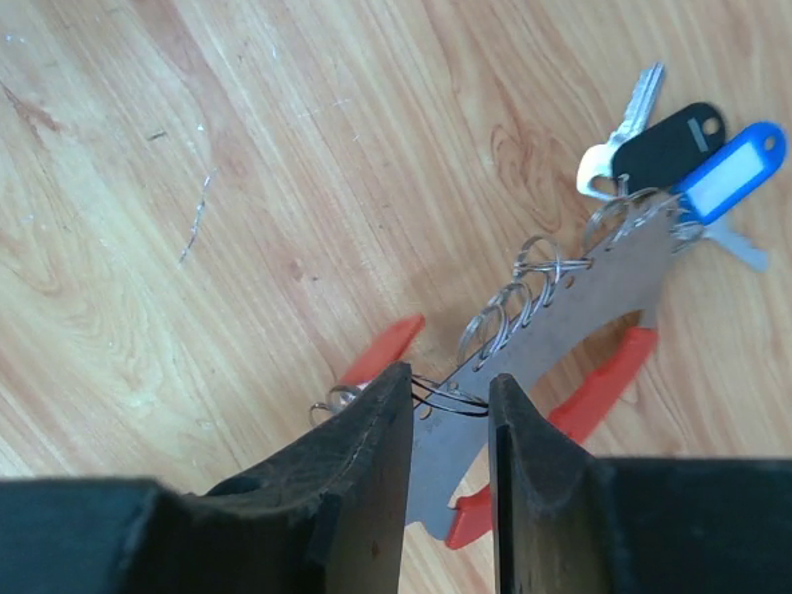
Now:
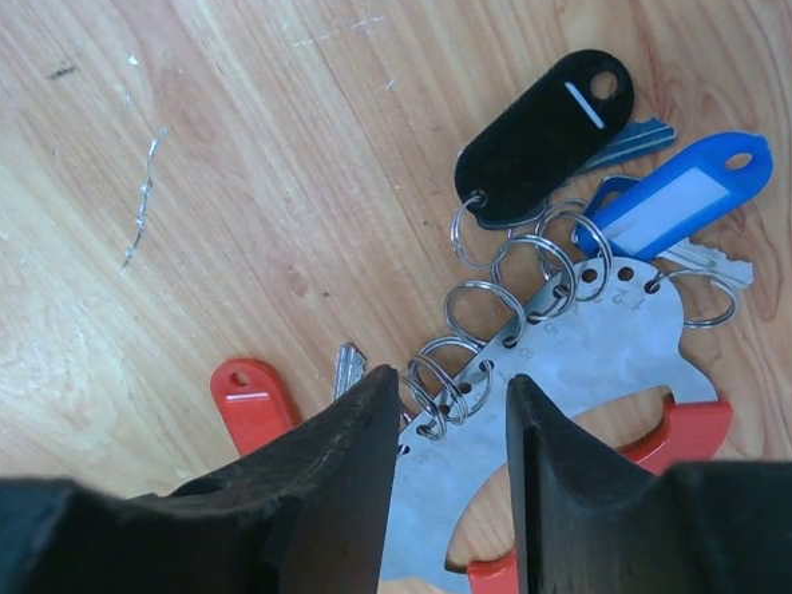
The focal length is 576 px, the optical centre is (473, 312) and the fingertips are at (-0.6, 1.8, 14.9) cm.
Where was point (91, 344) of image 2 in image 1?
[151, 320]
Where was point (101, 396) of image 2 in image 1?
[152, 361]
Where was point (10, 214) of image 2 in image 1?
[110, 227]
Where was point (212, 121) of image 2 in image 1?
[245, 163]
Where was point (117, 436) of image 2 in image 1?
[160, 394]
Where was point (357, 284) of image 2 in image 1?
[336, 270]
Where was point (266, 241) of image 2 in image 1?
[276, 242]
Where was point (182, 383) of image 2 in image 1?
[212, 349]
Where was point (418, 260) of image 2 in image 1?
[376, 252]
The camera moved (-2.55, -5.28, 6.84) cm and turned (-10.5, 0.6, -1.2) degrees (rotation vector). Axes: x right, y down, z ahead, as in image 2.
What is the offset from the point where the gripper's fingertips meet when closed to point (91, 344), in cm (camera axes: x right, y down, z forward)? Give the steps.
Same point in image 1: (151, 320)
Lens distortion: small
With the camera's turn undone = (151, 320) rotated by (10.5, -0.6, 1.2) degrees = (139, 206)
Shift in y = 206 − 344 = -138 px
Pixels from centre = 206 − 312 = -106 px
Depth = (focal length × move down − pixels from centre × move ahead) ÷ shift = (576 × (-5.28) − (-106) × 6.84) ÷ (-138) = (-3041.28 − (-725.04)) ÷ (-138) = -2316.24 ÷ (-138) = 16.8 cm
Right of the camera ≈ -11.3 cm
Down from the camera ≈ 0.9 cm
From the fingertips = (right, down, depth) − fingertips = (-11.3, 0.9, 16.8) − (-0.6, 1.8, 14.9) = (-10.7, -0.9, 1.9) cm
Between the fingers? no
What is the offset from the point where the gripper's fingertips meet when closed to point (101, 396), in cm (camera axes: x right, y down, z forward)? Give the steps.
Same point in image 1: (152, 361)
Lens distortion: small
With the camera's turn undone = (152, 361) rotated by (10.5, -0.6, 1.2) degrees = (143, 248)
Shift in y = 248 − 396 = -148 px
Pixels from centre = 248 − 312 = -64 px
Depth = (focal length × move down − pixels from centre × move ahead) ÷ shift = (576 × (-5.28) − (-64) × 6.84) ÷ (-148) = (-3041.28 − (-437.76)) ÷ (-148) = -2603.52 ÷ (-148) = 17.6 cm
Right of the camera = (x − centre x) × depth ÷ focal length = (101 − 473) × 17.6 ÷ 576 = -11.4 cm
Down from the camera = (y − centre y) × depth ÷ focal length = (396 − 312) × 17.6 ÷ 576 = 2.6 cm
From the fingertips = (right, down, depth) − fingertips = (-11.4, 2.6, 17.6) − (-0.6, 1.8, 14.9) = (-10.8, 0.8, 2.7) cm
Between the fingers? no
